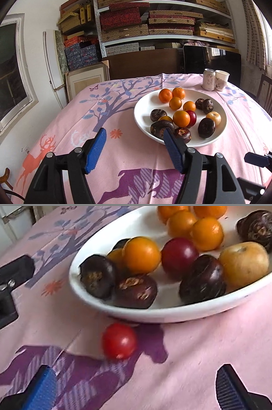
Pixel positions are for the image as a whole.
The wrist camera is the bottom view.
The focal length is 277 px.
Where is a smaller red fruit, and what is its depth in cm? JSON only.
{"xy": [119, 341], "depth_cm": 20.7}
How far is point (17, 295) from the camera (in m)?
0.38
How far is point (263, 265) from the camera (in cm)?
20.5
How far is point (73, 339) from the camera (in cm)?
26.1
